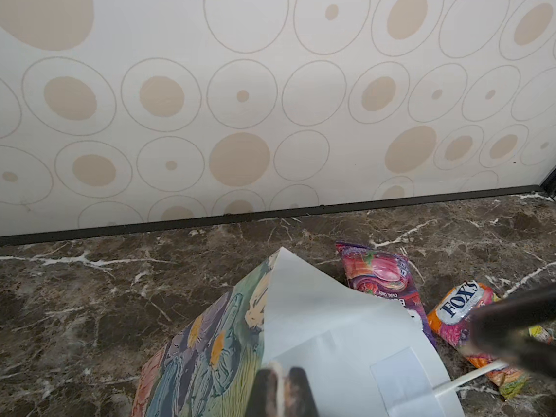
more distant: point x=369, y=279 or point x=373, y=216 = point x=373, y=216
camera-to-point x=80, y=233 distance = 21.4 in
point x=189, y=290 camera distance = 19.4 in
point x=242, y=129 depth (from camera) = 20.1 in
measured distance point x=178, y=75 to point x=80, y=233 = 12.0 in
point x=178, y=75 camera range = 16.9 in
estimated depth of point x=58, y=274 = 19.0 in
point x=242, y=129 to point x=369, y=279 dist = 11.4 in
